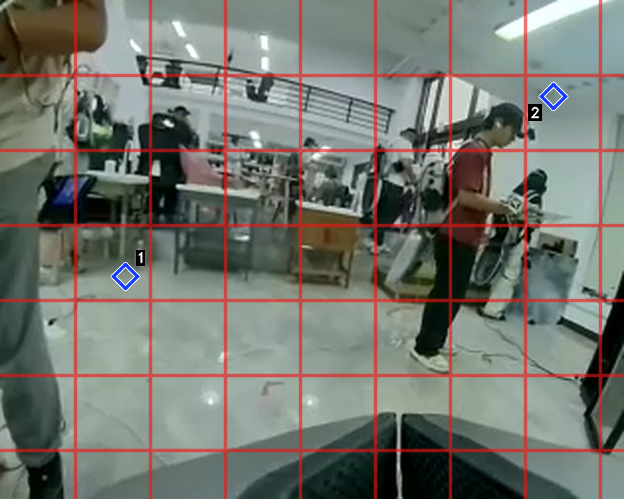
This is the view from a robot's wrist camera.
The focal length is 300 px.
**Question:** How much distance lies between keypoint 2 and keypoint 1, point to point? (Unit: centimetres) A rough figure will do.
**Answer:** approximately 509cm

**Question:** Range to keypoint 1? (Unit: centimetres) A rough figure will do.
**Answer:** approximately 242cm

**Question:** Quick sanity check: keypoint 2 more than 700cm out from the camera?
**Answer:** nope

